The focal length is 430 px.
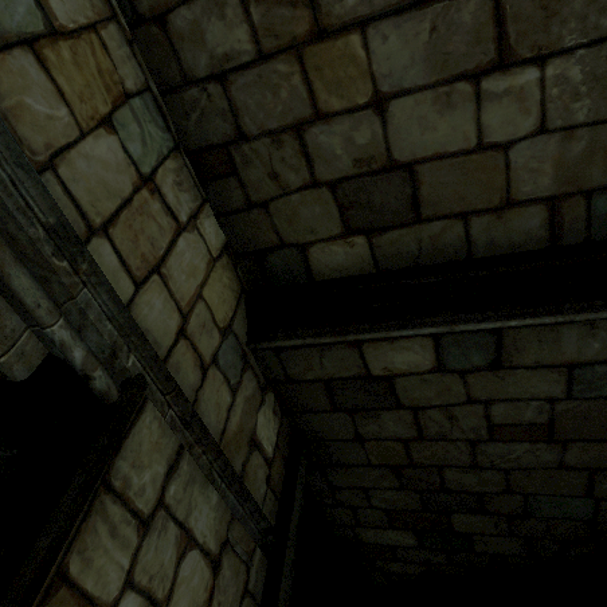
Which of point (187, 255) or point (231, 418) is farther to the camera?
point (231, 418)

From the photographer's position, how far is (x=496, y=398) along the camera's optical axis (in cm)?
298

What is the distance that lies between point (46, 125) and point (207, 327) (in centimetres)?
136

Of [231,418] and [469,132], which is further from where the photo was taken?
[231,418]

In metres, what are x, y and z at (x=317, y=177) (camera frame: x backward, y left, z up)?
(-2.46, -0.07, 0.74)

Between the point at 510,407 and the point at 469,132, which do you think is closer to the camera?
the point at 469,132

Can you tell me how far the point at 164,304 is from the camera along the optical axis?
2119 mm

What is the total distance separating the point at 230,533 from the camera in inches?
99.3

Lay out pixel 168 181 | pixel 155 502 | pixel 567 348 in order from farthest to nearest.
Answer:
pixel 567 348
pixel 168 181
pixel 155 502

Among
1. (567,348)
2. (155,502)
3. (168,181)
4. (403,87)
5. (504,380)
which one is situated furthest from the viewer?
(504,380)

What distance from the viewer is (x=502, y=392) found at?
9.63ft

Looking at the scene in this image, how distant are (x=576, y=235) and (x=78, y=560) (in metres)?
2.77

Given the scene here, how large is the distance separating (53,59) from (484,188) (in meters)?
2.17

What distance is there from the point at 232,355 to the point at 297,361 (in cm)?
49

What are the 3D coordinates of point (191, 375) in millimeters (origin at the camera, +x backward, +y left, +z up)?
(-2282, 604, -372)

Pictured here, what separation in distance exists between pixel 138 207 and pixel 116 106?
489mm

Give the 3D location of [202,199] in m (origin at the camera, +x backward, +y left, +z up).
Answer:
(-2.59, 0.64, 0.66)

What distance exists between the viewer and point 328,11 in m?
1.89

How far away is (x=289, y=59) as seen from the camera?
6.69 feet

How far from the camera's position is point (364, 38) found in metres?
1.95

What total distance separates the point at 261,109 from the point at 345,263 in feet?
3.65

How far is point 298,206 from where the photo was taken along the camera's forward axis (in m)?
2.60

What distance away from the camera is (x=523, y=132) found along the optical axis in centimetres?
216
